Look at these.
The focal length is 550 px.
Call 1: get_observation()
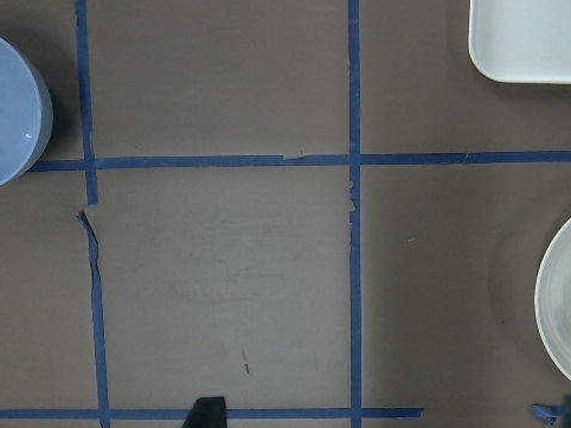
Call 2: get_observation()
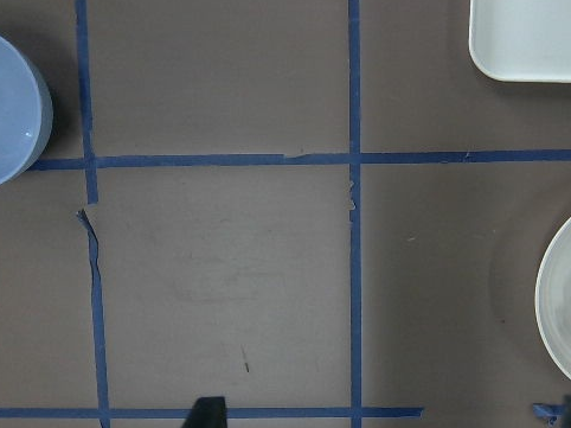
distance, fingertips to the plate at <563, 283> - 38.3 centimetres.
